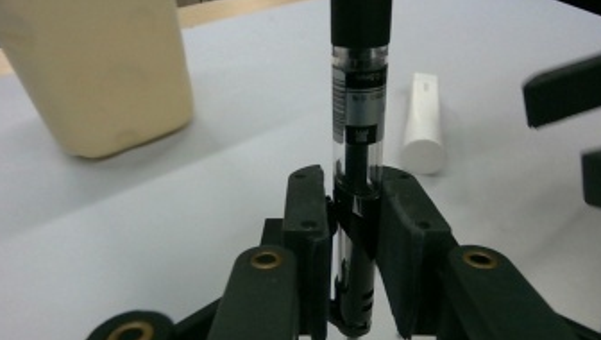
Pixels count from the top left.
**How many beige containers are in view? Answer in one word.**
One

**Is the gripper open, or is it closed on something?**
The gripper is closed around a black and clear pen-like object.

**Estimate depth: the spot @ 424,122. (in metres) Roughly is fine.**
Its depth is about 0.24 m.

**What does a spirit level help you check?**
Whether a surface is level

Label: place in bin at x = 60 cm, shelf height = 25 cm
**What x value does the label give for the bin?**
60 cm

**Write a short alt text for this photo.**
Black gripper holding a pen-like object upright

